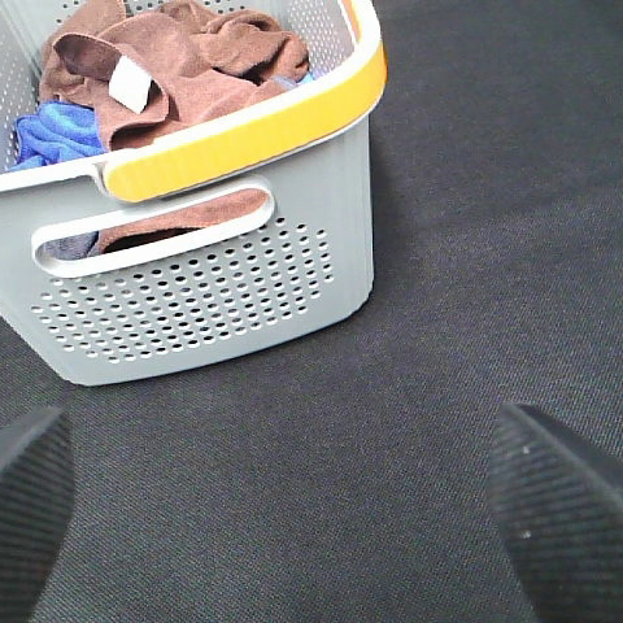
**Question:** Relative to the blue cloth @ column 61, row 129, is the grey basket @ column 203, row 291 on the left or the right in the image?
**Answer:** right

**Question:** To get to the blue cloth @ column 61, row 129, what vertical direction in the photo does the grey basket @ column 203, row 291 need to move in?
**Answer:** up

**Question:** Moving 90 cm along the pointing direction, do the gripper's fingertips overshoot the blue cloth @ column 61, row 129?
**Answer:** yep

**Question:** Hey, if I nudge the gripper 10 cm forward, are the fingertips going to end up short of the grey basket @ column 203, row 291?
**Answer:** yep

